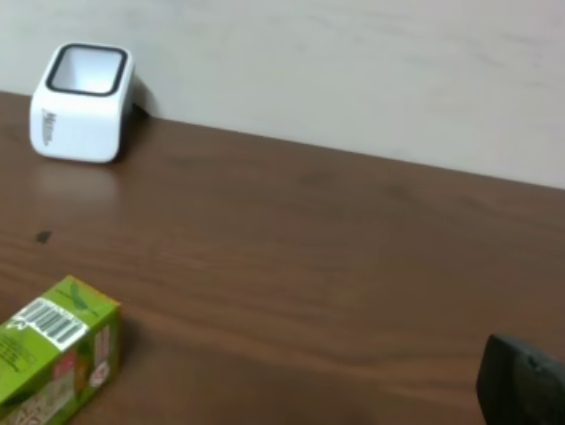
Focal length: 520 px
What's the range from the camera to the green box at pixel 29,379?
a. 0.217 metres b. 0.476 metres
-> a. 0.217 metres
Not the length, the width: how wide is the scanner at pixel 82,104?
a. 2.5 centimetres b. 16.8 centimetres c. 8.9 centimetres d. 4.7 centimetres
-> c. 8.9 centimetres
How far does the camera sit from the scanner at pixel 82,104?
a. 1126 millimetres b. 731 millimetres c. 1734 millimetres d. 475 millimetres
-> d. 475 millimetres
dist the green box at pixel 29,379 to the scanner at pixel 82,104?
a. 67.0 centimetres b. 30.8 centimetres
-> b. 30.8 centimetres
